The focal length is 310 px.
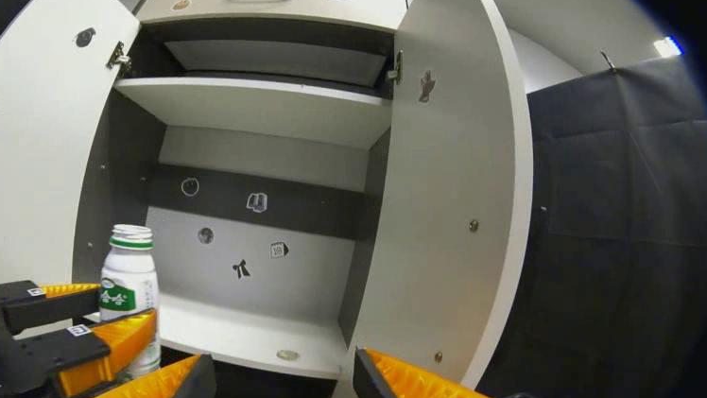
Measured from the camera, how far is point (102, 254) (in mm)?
401

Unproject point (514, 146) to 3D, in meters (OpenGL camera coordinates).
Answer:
(0.092, 0.034, -0.151)

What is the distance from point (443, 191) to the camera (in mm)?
236

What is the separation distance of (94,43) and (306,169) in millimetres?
502

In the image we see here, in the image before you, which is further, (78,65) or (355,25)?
(355,25)

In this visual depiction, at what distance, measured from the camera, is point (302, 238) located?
627 millimetres

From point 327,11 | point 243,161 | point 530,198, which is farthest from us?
point 243,161

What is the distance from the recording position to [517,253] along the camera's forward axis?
5.71 inches

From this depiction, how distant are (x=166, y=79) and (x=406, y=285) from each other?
47.2 centimetres

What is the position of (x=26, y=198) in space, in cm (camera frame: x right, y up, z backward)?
(-38.9, 1.3, -20.5)

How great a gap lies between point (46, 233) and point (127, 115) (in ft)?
0.961

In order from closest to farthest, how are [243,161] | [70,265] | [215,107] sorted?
[70,265] → [215,107] → [243,161]

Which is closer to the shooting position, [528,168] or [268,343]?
[528,168]

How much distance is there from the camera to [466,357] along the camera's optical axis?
0.465 ft

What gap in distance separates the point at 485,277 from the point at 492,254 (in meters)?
0.015

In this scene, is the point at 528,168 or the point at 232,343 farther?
the point at 232,343

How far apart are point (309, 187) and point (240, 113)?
0.228 m

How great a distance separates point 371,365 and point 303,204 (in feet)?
1.746

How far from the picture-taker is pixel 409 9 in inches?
14.35

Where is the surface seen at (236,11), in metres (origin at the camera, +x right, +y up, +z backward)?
(-0.167, 0.364, -0.392)

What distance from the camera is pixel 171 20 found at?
0.378 metres

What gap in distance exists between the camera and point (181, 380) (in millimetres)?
92

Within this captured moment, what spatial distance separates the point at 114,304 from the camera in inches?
6.55
